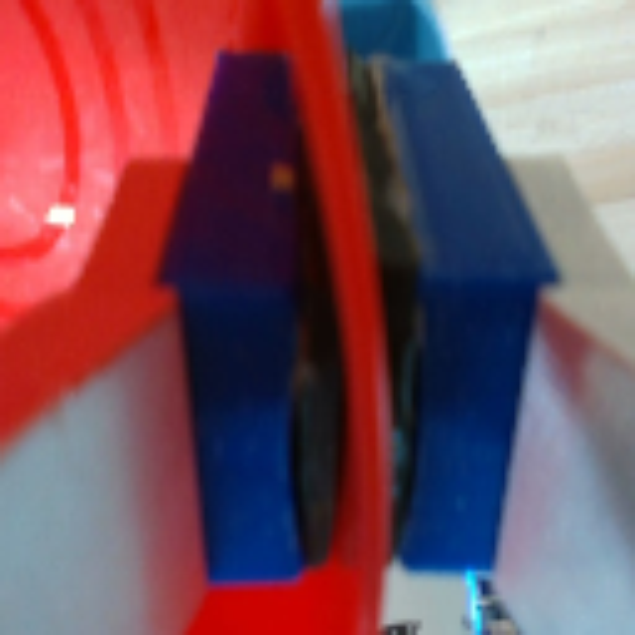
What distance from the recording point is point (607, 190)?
0.408 meters

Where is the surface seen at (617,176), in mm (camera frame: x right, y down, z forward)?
(196, -69, 405)

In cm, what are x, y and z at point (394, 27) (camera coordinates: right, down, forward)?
(4.2, -12.0, 34.1)

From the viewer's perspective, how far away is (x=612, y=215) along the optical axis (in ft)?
1.361

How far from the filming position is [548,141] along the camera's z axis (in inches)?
15.43

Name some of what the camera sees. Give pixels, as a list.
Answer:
- dish [359, 300]

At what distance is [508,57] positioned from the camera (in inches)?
14.62

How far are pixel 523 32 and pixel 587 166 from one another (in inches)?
3.27

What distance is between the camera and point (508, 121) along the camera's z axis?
386mm

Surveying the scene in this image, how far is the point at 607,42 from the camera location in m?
0.370

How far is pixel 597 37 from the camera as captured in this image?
1.209 feet

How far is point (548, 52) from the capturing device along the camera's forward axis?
0.371 meters
